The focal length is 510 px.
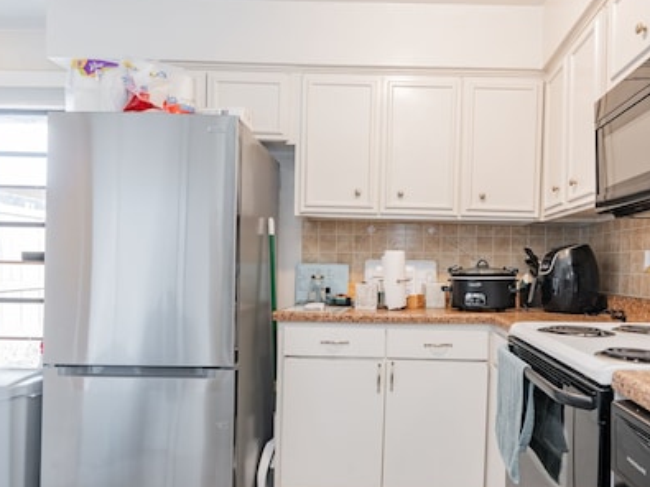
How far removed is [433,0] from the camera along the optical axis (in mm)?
2553

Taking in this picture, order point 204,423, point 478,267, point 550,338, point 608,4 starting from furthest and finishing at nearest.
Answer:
point 478,267, point 204,423, point 608,4, point 550,338

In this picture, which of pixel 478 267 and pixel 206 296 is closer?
pixel 206 296

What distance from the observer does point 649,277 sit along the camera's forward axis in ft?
6.46

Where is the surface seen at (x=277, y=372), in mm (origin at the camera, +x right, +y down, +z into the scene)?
(-210, 605, 2403)

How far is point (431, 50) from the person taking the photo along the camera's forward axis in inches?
101

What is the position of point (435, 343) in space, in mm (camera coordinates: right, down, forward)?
(504, 453, 2245)

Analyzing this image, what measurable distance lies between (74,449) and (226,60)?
1.90 meters

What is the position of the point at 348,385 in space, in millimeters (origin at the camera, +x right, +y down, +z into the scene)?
(112, 649, 2294)

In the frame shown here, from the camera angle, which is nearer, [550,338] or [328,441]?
[550,338]

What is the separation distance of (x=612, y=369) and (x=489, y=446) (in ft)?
4.41

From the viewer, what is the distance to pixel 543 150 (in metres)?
2.49

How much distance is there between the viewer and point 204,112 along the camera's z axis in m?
2.34

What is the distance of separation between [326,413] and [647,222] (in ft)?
5.41

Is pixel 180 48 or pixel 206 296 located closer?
pixel 206 296

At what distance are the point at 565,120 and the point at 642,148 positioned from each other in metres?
0.88

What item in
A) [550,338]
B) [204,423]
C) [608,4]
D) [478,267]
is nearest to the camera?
[550,338]

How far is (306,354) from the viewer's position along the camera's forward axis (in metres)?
2.33

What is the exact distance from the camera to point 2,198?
3437 millimetres

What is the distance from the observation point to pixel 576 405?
0.99 m

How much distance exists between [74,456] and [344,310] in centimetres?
126

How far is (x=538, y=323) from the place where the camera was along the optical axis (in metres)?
1.80

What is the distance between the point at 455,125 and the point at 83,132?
1.65 metres
